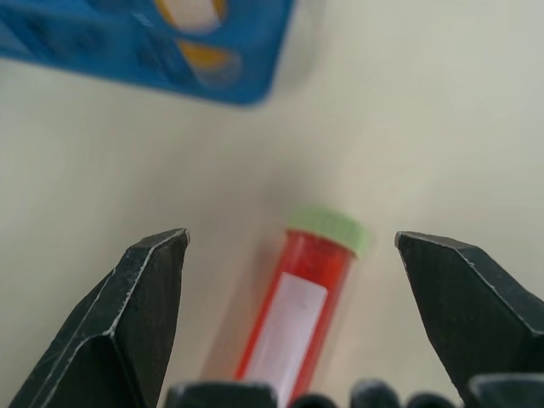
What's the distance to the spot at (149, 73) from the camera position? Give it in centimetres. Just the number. 17.9
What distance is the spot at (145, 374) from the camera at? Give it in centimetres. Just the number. 6.6
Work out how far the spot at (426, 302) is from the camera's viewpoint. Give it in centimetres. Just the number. 8.6
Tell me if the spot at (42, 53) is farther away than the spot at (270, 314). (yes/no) yes
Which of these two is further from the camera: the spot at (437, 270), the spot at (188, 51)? spot at (188, 51)
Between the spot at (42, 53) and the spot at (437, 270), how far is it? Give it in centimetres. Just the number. 21.7
